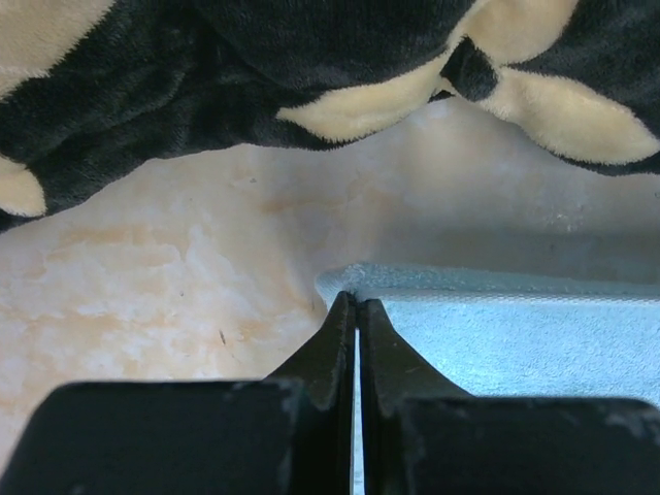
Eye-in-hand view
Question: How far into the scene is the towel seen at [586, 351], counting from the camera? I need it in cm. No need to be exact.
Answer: About 23 centimeters

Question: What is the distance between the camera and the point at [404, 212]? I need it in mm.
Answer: About 243 millimeters

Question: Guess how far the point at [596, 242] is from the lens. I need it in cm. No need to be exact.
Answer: About 24 centimeters

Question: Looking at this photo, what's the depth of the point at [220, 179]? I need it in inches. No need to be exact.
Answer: About 10 inches

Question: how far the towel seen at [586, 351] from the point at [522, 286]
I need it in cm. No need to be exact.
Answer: About 5 centimeters

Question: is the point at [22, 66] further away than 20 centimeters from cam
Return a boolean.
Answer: False

